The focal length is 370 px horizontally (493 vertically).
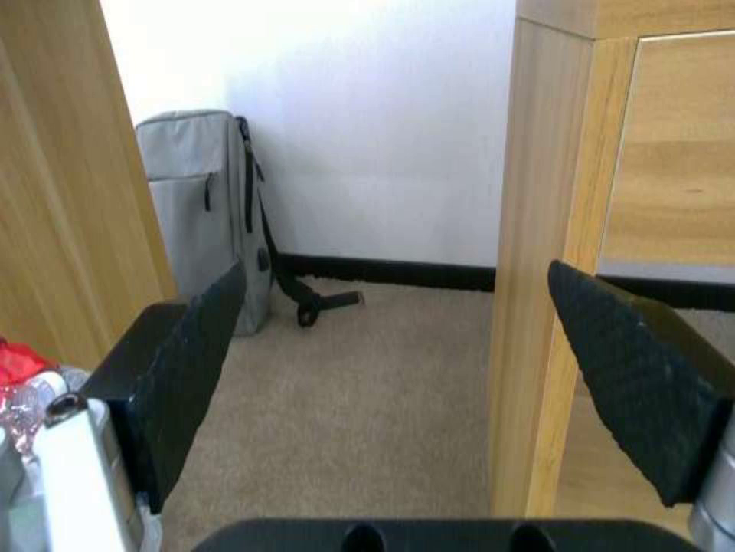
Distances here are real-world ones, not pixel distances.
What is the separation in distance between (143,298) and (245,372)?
0.762ft

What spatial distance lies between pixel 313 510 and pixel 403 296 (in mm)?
493

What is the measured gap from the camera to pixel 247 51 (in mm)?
880

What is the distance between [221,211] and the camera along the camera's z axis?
839 mm

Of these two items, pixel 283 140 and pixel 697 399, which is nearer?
pixel 697 399

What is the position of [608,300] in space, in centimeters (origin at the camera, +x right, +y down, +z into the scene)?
(6.2, 0.5, 9.5)

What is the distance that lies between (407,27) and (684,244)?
70.9cm

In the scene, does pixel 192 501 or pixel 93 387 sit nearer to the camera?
pixel 93 387

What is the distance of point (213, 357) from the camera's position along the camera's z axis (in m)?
0.103

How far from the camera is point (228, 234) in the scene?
2.757ft

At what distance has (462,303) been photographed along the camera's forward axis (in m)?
0.931

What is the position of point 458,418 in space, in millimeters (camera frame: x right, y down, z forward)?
(168, 196, 677)

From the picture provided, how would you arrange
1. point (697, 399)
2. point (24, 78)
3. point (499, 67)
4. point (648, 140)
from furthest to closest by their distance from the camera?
point (499, 67) > point (24, 78) > point (648, 140) > point (697, 399)

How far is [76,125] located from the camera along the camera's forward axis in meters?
0.618

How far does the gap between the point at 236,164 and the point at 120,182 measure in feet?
0.778

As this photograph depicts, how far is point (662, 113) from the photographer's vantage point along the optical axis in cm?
16.6

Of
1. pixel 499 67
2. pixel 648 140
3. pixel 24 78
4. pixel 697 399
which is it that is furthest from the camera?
pixel 499 67

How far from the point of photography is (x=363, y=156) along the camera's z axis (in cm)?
90.3

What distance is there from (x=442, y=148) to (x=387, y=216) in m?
0.186

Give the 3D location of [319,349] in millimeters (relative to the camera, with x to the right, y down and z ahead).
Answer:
(-105, 126, 834)

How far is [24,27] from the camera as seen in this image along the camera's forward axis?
54.4 centimetres

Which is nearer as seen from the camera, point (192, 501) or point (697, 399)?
point (697, 399)

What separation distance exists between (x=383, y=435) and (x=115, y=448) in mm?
623
